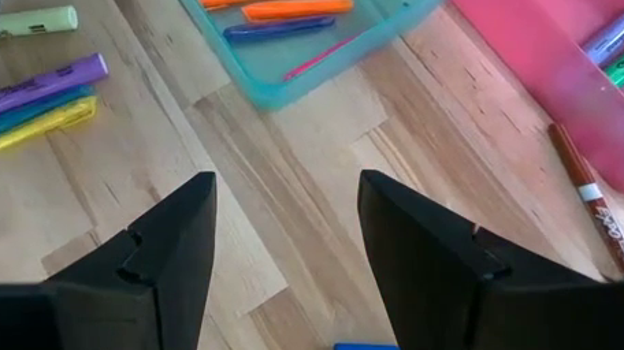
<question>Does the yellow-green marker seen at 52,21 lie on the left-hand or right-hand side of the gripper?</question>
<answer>For the yellow-green marker seen at 52,21, it's left.</answer>
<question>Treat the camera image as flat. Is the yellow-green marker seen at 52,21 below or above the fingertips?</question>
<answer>In the camera image, the yellow-green marker seen at 52,21 is above the fingertips.</answer>
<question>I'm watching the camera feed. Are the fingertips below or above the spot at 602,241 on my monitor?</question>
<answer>In the picture, the fingertips are above the spot at 602,241.</answer>
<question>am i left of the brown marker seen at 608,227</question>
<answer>Yes.</answer>
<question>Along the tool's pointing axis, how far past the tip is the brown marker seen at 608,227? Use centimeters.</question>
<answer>About 15.1 cm, forward only.</answer>
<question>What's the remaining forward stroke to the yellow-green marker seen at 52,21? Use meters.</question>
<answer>About 0.251 m, forward only.</answer>
